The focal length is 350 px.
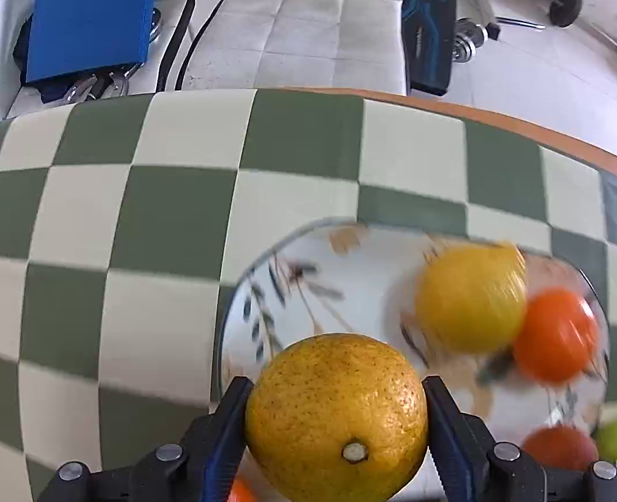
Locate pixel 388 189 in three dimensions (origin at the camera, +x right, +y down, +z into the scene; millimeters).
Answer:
(52, -41, 227)

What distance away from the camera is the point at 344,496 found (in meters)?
0.077

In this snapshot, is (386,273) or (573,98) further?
(573,98)

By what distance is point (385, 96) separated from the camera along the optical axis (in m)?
0.264

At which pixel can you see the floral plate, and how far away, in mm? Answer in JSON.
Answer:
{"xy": [275, 280], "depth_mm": 190}

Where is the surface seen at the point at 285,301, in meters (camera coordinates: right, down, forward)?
(-0.013, 0.028, 0.195)

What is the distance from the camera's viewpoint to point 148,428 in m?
0.185

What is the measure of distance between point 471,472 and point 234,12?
0.821 metres

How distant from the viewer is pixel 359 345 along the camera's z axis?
9.5 cm

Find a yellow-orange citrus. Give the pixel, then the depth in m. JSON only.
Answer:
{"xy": [336, 423], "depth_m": 0.077}

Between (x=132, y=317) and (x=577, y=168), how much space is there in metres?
0.377

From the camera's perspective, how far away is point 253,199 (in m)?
0.220

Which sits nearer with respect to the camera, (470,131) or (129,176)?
(129,176)

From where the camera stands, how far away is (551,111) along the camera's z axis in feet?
3.762

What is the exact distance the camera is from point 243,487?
6.27 inches

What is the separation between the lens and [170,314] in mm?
202

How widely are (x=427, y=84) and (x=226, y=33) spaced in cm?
68.6

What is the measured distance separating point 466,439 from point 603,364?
217mm

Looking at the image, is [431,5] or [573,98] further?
[573,98]
